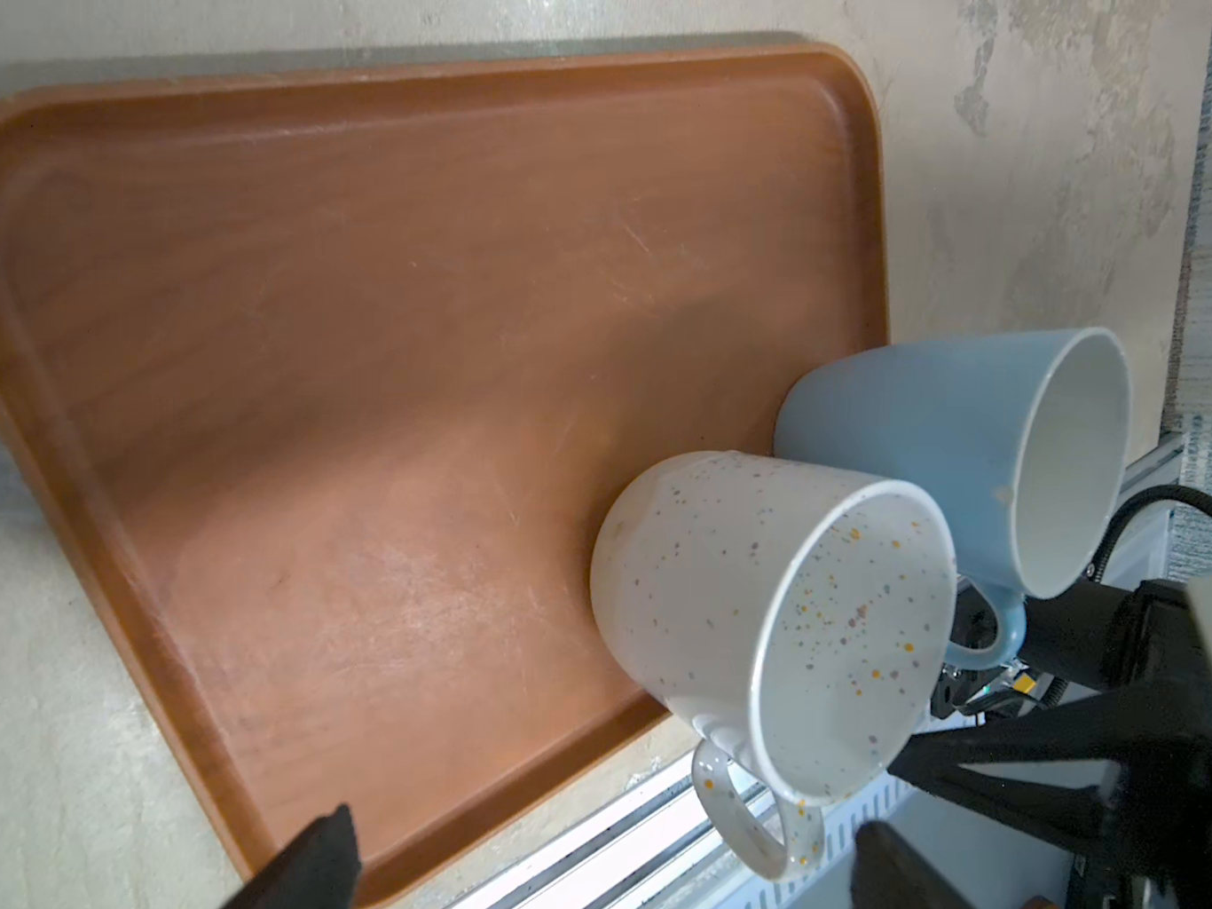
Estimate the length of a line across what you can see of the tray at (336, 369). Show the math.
Actual size ≈ 23.0 cm
Edges: (391, 71), (440, 869)
Apparent size = √((440 - 391)² + (869 - 71)²) = 800 px
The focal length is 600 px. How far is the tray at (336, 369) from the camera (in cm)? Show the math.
Distance = focal length × actual size / apparent size = 600 × 23.0 / 800 = 17.2 cm
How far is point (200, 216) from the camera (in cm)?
14.9
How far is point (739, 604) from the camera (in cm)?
15.4
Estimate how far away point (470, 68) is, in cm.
16.5
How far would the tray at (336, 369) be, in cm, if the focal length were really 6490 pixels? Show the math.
Distance = focal length × actual size / apparent size = 6490 × 23.0 / 800 = 186.6 cm
